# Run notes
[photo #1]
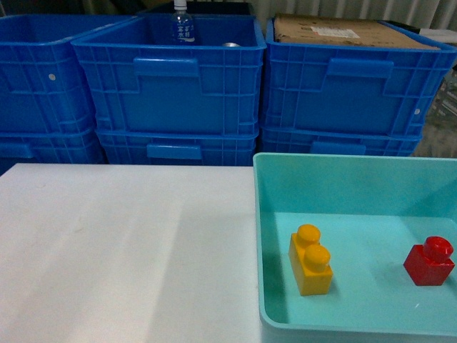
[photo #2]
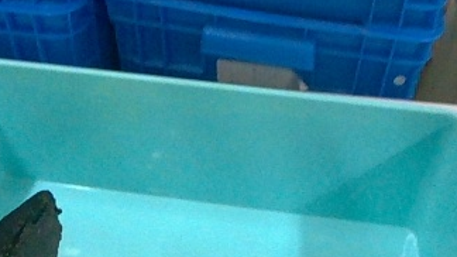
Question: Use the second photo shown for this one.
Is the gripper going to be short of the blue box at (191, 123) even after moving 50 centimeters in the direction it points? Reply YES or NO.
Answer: NO

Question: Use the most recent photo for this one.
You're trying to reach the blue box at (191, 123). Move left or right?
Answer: left

